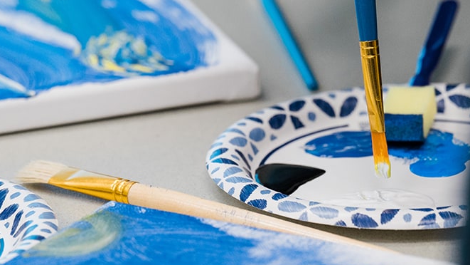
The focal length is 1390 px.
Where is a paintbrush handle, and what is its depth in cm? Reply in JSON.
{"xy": [227, 214], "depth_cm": 71.2}
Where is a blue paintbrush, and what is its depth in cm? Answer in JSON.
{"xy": [368, 33], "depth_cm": 74.6}
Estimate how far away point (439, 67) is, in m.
0.936
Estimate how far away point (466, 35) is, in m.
0.982
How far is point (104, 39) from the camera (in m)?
0.951
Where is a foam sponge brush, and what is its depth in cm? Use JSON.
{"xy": [420, 90], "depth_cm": 83.3}
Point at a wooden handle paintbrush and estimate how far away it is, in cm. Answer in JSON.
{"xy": [166, 200], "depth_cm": 72.5}
